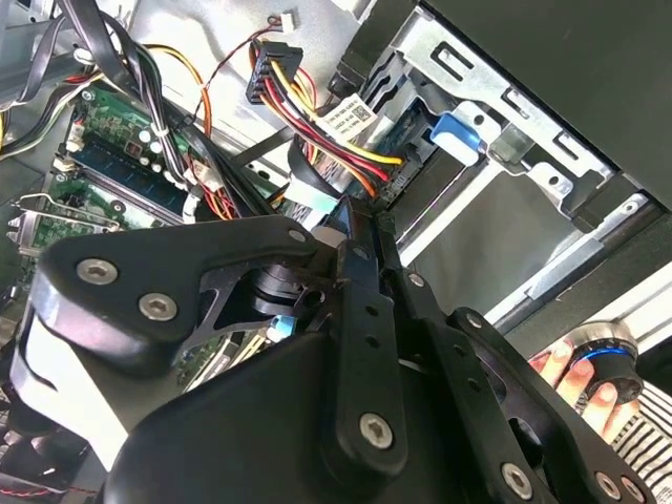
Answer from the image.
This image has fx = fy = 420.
Compared with the surface at (509, 170), is the blue-ringed knob at (601, 352) closer to the camera?
A: No
B: Yes
A
Compared with the surface at (625, 123), is the surface at (21, 47) closer to the camera?
A: Yes
B: No
B
Compared with the surface at (97, 406), is the surface at (373, 161) closer to the camera?
A: No
B: Yes
A
Compared with the surface at (626, 410), is the surface at (417, 400) closer to the camera?
A: Yes
B: No
A
Compute the norm of the vector from the blue-ringed knob at (601, 352) to the surface at (417, 400).
A: 38cm
B: 10cm
C: 75cm
D: 20cm
A
